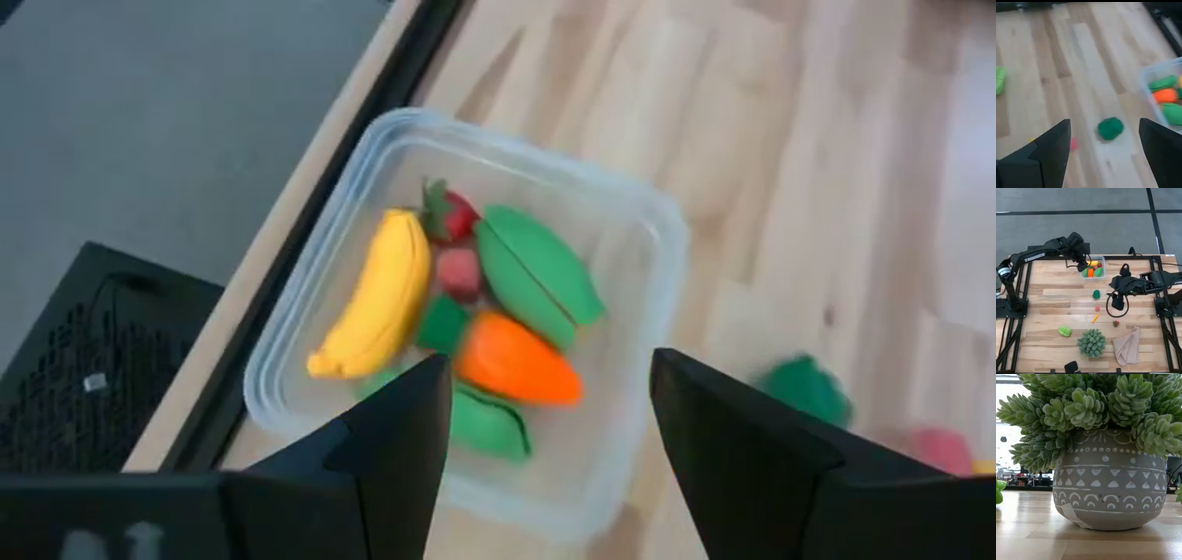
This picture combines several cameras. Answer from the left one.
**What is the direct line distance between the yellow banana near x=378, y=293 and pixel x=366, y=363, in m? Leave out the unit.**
0.036

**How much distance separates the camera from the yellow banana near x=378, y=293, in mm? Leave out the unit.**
260

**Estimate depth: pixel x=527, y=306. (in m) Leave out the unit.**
0.260

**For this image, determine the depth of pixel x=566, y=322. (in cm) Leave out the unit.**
25.7

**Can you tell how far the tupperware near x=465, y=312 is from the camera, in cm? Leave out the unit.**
26.4

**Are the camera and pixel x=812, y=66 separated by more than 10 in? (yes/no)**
yes

